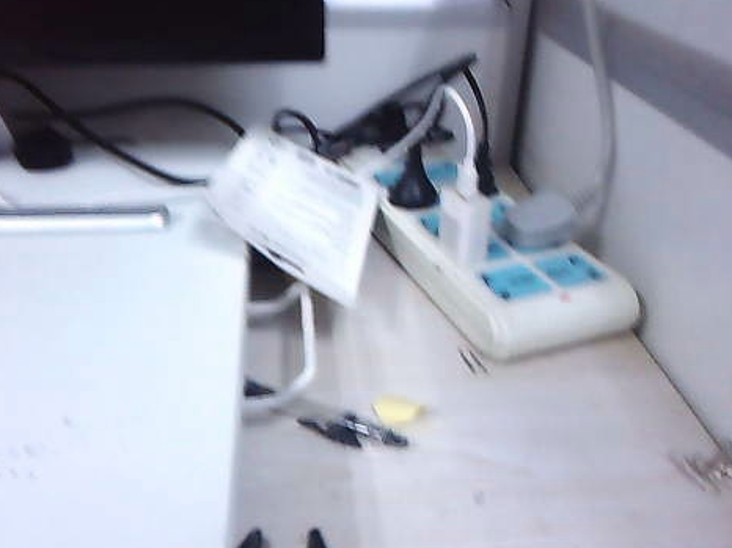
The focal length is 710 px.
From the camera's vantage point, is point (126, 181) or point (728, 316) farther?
point (126, 181)

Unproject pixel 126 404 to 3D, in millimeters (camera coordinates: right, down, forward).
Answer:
(-97, 53, 289)

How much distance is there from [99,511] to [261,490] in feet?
0.314

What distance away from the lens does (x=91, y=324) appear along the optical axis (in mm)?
337

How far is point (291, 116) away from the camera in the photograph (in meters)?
0.610

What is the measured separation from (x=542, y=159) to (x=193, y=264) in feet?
1.059

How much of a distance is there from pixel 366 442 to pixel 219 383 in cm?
9.0

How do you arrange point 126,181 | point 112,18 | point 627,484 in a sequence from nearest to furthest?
point 627,484
point 112,18
point 126,181

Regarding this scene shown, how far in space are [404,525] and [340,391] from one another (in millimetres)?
94

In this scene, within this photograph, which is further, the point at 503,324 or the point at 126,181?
the point at 126,181

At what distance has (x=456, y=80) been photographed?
59.2cm

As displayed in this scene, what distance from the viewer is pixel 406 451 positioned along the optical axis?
13.82 inches

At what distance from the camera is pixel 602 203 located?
48.7cm

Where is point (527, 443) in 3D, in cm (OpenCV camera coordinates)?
(8.0, 8.4, 35.9)

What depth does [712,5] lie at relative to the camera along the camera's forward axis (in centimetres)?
36.1

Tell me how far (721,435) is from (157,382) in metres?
0.275

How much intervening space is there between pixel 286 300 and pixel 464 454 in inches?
5.23

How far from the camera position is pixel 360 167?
0.560m

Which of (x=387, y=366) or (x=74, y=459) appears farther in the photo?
(x=387, y=366)

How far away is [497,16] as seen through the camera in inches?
23.96

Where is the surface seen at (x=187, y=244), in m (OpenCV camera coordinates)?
(-0.103, -0.017, 0.410)

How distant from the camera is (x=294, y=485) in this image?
0.329 meters

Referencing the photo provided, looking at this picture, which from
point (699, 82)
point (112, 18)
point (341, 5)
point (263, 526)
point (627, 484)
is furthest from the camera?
point (341, 5)
